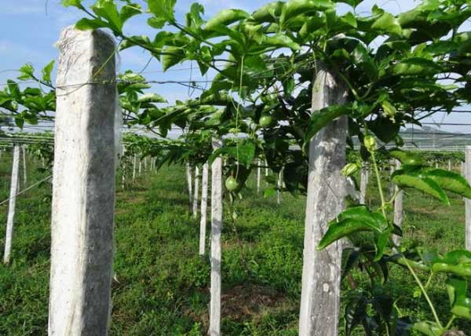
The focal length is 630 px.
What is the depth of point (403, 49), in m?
1.510
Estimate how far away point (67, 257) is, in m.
1.430
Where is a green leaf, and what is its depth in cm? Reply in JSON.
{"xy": [352, 224], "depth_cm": 135.2}
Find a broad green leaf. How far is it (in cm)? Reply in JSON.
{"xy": [345, 230], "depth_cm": 135.8}
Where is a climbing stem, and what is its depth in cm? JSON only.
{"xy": [423, 292], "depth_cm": 143.1}
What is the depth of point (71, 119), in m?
1.441
